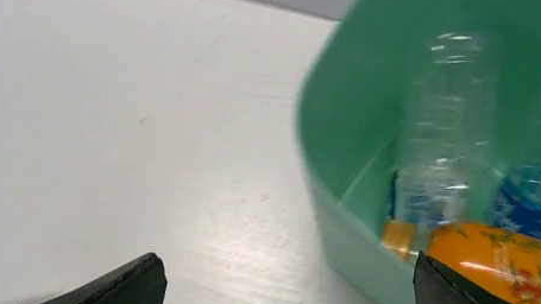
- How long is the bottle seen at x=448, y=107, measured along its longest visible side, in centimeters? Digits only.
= 14.0
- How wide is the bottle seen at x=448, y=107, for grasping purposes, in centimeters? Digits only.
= 6.6
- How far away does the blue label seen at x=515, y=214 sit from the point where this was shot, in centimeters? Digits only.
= 32.5
